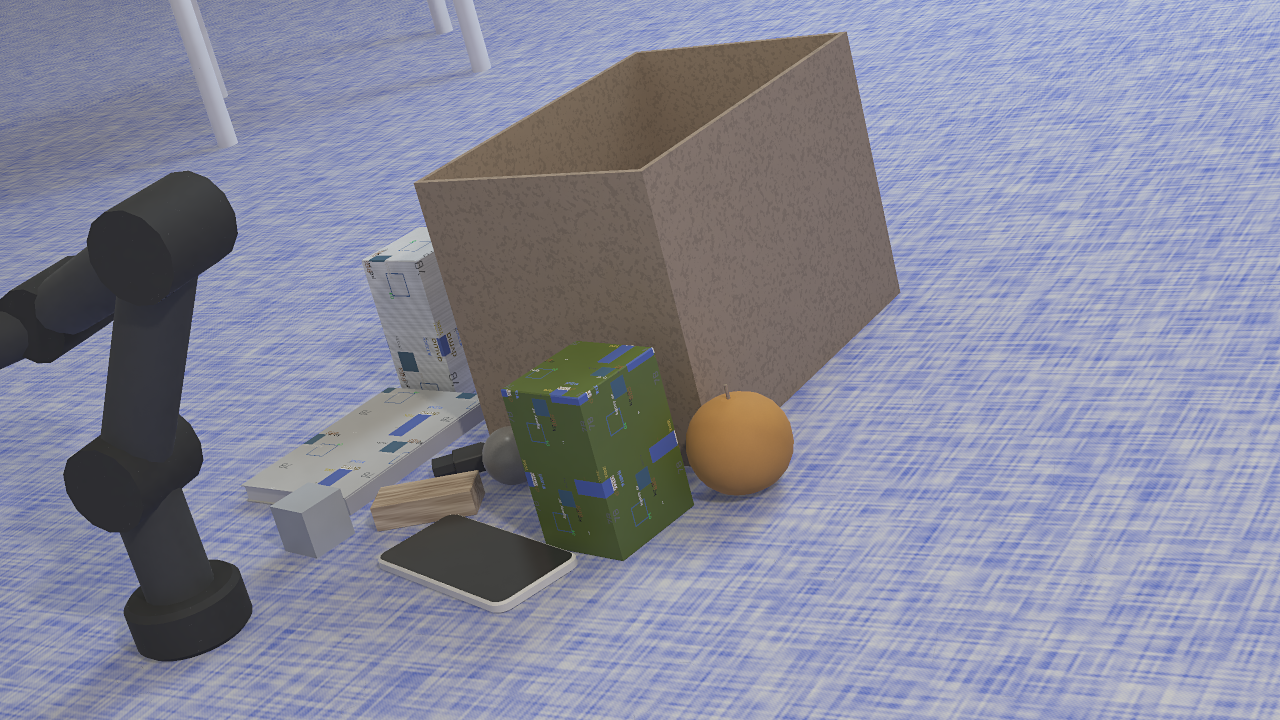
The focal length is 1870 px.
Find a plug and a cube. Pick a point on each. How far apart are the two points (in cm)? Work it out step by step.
Plug: at (459, 461), depth ≈ 138.9 cm
Cube: at (312, 520), depth ≈ 132.0 cm
Offset across the image ≈ 10.4 cm
Depth offset = 138.9 - 132.0 = 6.9 cm
Distance = √(offset across the image² + depth offset²) = √(10.4² + 6.9²) = 12.5 cm
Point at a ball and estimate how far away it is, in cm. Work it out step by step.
Location: (503, 457)
Opposite edges: (493, 432), (509, 484)
Apparent span = √((509 - 493)² + (484 - 432)²) = 54 px
Real span ≈ 3.9 cm
Distance = focal length · real span / apparent span = 1870 · 3.9 / 54 = 135.1 cm
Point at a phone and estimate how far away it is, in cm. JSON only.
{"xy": [478, 563], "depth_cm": 123.8}
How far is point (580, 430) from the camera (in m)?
1.178
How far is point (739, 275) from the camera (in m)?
1.323
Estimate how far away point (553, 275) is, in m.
1.306
